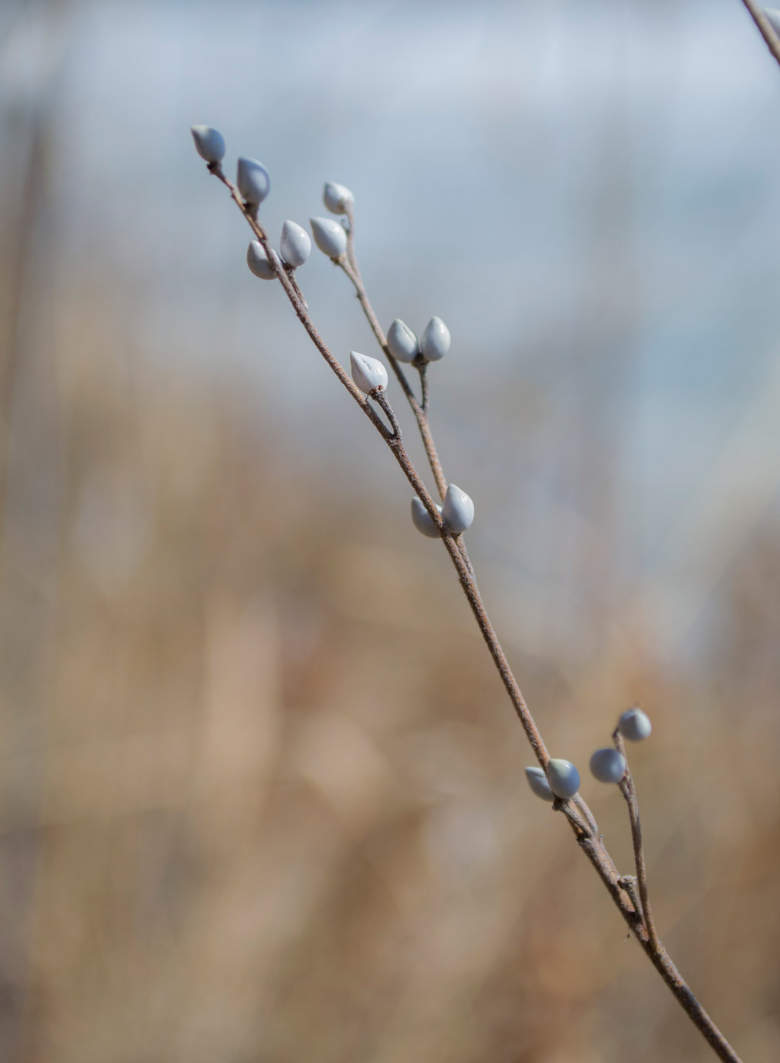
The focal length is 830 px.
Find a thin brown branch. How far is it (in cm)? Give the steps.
Position in the image: (638, 842)
Edges: (616, 727), (655, 950)
Size in pixels = √((655 − 616)² + (950 − 727)²) = 226 px
Actual size ≈ 1.9 cm
Distance from the camera = focal length × actual size / size in pixels = 830 × 1.9 / 226 = 7.0 cm
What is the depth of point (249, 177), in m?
0.067
